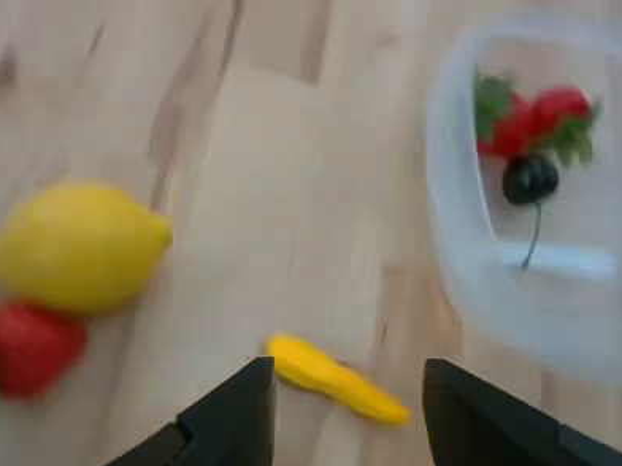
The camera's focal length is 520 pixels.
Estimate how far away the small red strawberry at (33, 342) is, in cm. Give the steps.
Real span: about 3.2 cm
Opposite edges: (11, 301), (54, 382)
Span in the image = sqrt((54 - 11)^2 + (382 - 301)^2) = 92 px
Depth = focal length * real span / span in the image = 520 * 3.2 / 92 = 18.1 cm
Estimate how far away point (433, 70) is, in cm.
27.1
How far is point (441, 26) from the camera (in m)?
0.281
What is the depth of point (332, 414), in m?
0.210
